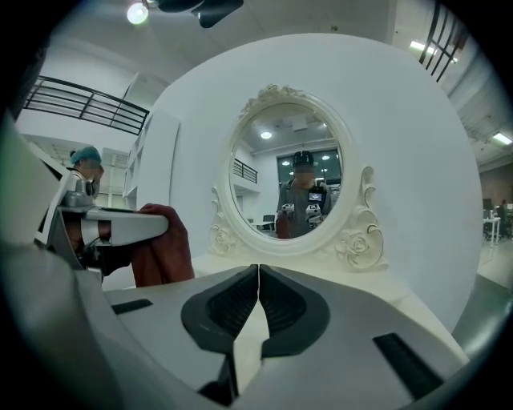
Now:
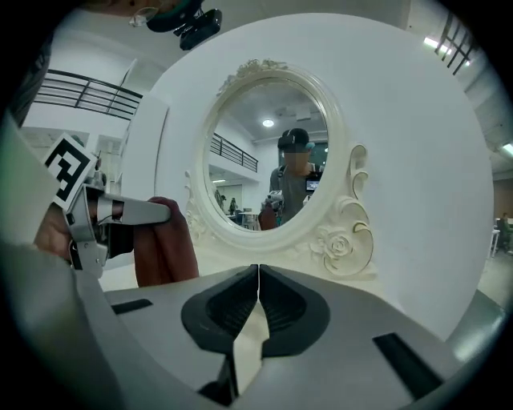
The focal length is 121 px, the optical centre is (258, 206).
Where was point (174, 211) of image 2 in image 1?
moved
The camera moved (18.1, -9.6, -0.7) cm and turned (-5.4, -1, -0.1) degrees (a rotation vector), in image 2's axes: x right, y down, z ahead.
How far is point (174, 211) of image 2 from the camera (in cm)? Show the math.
Match in image 1: it moved, so can't triangulate
Estimated depth: about 17.2 cm
